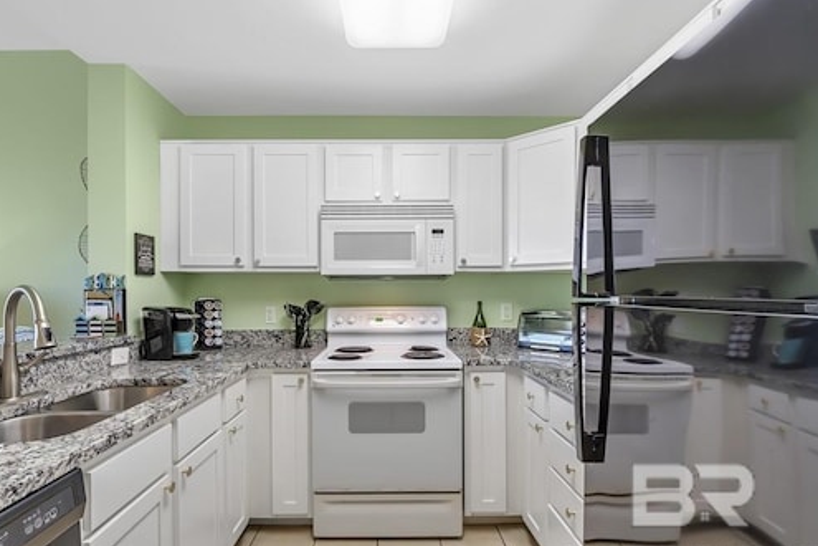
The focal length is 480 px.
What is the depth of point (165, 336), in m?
2.49
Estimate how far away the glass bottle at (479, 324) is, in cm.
309.0
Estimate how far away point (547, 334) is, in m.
2.85
